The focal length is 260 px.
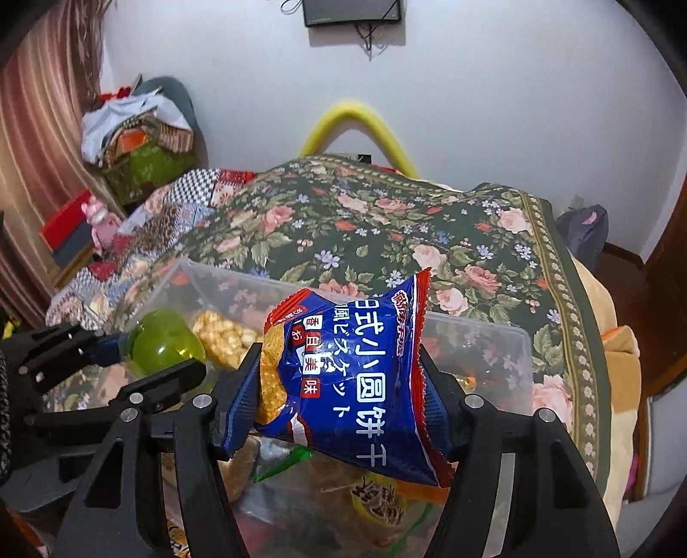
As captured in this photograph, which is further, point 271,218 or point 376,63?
point 376,63

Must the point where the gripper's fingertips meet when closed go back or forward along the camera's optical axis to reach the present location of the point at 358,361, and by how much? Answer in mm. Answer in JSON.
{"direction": "back", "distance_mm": 41}

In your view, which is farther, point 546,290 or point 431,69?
point 431,69

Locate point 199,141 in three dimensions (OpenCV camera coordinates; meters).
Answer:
(-0.806, -0.844, 1.253)

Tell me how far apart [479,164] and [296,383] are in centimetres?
131.3

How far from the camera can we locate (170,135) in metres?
1.016

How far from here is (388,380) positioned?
8.4 centimetres

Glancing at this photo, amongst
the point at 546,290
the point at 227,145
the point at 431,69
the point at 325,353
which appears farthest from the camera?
the point at 227,145

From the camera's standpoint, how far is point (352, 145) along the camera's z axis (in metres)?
1.145

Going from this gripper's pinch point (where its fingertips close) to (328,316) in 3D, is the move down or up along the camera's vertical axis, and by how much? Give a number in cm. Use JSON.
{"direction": "up", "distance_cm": 2.4}

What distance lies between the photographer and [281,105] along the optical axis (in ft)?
3.446

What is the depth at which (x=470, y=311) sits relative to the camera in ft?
0.751

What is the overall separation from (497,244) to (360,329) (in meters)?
0.307

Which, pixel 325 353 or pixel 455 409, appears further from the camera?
pixel 325 353

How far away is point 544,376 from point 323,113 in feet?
4.145

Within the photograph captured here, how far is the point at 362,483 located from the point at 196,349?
110 millimetres

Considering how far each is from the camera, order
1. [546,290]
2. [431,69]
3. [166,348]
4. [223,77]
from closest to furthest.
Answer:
[166,348] → [546,290] → [431,69] → [223,77]

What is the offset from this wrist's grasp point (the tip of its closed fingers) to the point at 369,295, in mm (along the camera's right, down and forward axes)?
(30, -27, 114)

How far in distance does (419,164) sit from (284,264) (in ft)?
3.672

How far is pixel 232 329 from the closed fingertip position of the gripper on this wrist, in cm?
8.2

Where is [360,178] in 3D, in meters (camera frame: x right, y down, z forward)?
(0.050, -0.213, 0.500)

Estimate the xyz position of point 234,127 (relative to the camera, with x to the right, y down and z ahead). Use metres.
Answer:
(-0.546, -0.846, 1.170)

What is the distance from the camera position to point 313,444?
81 mm

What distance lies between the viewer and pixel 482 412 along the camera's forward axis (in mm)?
65

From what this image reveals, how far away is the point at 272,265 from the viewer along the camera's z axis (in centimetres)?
27.0

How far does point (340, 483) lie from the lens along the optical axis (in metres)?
0.102

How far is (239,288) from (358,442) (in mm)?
128
